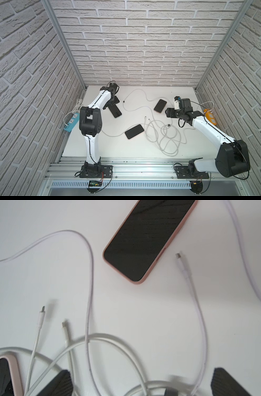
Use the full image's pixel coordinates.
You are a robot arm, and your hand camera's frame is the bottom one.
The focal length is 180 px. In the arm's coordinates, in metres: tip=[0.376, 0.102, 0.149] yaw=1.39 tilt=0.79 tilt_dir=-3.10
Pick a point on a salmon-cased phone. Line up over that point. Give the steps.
Salmon-cased phone: pixel (150, 228)
Going straight down, the gripper lands at: (168, 356)
Offset right in the image ~ -0.020 m
Offset up in the image ~ 0.163 m
Image right, in the arm's axes = (cos(yaw), sin(yaw)) = (cos(1.39), sin(1.39)) = (0.180, 0.984)
Image up, in the arm's axes = (-sin(yaw), cos(yaw)) = (-0.984, 0.180)
Move = offset right * image right + offset up * image up = -0.020 * (0.180, 0.984) + 0.163 * (-0.984, 0.180) = (-0.164, 0.010) m
Goal = tip + move = (0.376, 0.102) + (-0.164, 0.010) = (0.212, 0.112) m
Length of the move = sqrt((-0.164)**2 + 0.010**2) = 0.164 m
Lined up before moving (within 0.02 m)? 0.164 >= 0.02, so no
